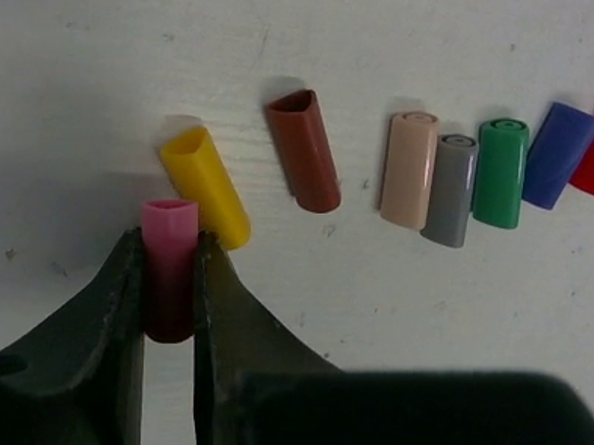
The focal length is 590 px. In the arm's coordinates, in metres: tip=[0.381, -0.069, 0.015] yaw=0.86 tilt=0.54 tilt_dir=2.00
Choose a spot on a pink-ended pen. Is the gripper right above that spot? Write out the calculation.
Pink-ended pen: pixel (168, 220)
Where the gripper would land: (179, 231)
Offset right in the picture ≈ -0.007 m
Offset up in the picture ≈ 0.015 m
Picture right, in the arm's axes = (cos(yaw), sin(yaw)) = (cos(0.86), sin(0.86)) = (0.652, 0.758)
Picture up, in the arm's axes = (-sin(yaw), cos(yaw)) = (-0.758, 0.652)
Move = offset right × picture right + offset up × picture up = -0.007 × (0.652, 0.758) + 0.015 × (-0.758, 0.652) = (-0.016, 0.004) m
Target = tip + move = (0.381, -0.069) + (-0.016, 0.004) = (0.365, -0.065) m
Distance to move = √((-0.016)² + 0.004²) = 0.016 m
Lined up (within 0.02 m)? 0.016 < 0.02, so yes
